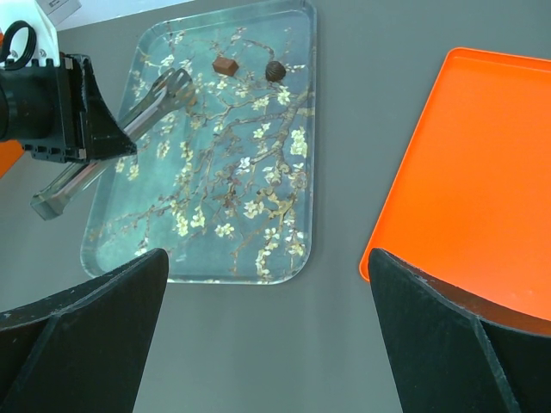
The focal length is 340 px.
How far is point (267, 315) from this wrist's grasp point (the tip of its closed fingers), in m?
0.242

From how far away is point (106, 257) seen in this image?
449 mm

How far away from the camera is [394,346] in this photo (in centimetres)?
11.8

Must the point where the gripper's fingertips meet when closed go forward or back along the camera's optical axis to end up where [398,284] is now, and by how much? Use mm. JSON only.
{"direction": "back", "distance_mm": 34}

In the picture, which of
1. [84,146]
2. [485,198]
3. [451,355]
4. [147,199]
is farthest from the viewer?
[147,199]

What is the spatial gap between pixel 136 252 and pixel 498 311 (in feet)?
1.412

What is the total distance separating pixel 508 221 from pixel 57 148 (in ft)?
1.480

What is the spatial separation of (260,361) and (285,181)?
209 millimetres

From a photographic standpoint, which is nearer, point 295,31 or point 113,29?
point 295,31

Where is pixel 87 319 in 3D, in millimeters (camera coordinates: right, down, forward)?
(-48, 28, 84)

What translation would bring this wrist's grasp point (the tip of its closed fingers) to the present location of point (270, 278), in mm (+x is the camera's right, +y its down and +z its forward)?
(-2, 58, 234)

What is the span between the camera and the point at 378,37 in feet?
1.557

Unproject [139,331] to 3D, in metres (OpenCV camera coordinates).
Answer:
(-0.047, 0.043, 0.117)

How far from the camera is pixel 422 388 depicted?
0.096m

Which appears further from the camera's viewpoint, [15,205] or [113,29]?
[113,29]

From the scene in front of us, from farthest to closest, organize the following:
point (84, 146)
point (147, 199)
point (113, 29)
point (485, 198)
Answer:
1. point (113, 29)
2. point (147, 199)
3. point (485, 198)
4. point (84, 146)

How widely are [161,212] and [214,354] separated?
0.197m

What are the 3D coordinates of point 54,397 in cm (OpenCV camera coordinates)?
(-4.8, 4.1, 7.2)

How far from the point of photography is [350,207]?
393 millimetres

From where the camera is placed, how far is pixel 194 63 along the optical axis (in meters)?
0.543

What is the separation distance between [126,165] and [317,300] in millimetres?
339

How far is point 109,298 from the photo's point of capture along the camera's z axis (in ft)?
0.314

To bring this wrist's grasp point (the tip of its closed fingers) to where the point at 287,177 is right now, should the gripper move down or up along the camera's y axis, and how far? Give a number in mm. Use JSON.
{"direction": "up", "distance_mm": 60}

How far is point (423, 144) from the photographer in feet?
1.310

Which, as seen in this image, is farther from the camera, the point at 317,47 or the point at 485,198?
the point at 317,47

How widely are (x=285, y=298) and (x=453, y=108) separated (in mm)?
303

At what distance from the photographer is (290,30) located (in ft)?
1.705
